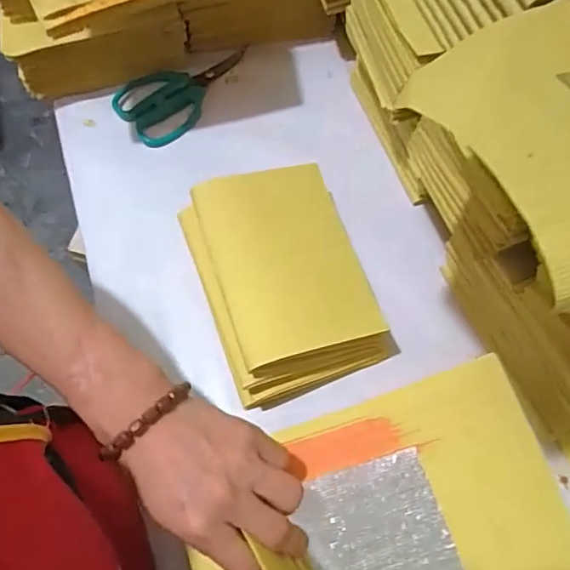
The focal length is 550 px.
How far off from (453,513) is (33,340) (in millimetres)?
279

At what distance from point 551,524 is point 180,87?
503 mm

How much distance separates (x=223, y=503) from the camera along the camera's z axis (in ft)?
0.94

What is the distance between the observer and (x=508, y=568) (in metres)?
0.33

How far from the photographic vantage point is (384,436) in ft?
1.22

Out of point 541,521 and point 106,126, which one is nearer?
point 541,521

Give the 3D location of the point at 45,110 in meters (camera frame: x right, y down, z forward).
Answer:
(-0.817, -0.597, 1.860)

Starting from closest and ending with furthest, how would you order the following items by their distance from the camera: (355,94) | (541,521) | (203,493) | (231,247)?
1. (203,493)
2. (541,521)
3. (231,247)
4. (355,94)

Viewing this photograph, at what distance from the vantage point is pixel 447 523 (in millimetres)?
351

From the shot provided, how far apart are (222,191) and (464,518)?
0.30 metres

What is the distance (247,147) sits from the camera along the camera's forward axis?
0.57 meters

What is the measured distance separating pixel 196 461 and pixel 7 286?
14.1 centimetres

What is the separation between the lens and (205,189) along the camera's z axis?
0.45m

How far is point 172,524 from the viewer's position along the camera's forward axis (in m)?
0.28

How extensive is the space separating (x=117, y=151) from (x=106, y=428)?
347 millimetres

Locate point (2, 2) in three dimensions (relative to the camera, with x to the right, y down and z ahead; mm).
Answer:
(-259, -259, 500)

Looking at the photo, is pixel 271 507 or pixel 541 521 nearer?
pixel 271 507

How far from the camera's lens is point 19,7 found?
0.51 metres

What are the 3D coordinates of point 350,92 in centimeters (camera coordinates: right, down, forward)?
(6.7, -19.4, 55.0)

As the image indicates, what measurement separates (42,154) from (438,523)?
169.7 cm

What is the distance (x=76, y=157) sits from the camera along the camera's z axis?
55.1 centimetres

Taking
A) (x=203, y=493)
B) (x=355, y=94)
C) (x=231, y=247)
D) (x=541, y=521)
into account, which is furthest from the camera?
(x=355, y=94)

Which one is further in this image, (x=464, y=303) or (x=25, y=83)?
(x=25, y=83)
